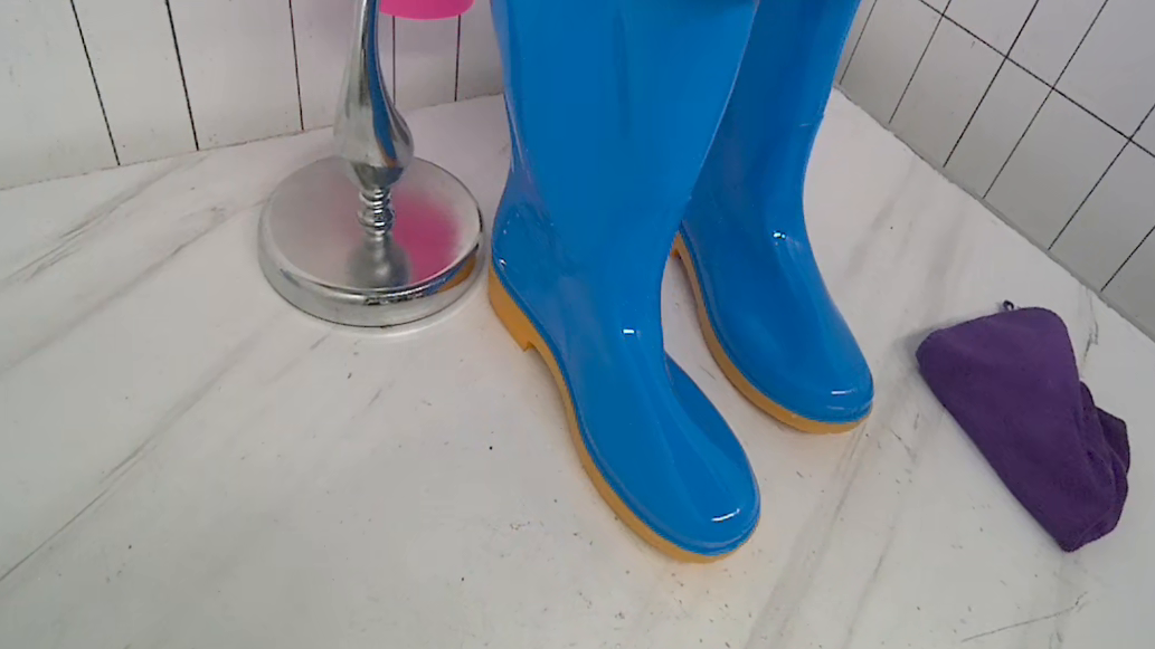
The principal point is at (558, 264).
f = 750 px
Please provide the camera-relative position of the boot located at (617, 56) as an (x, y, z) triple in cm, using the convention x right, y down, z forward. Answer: [1.4, -9.1, 33.7]
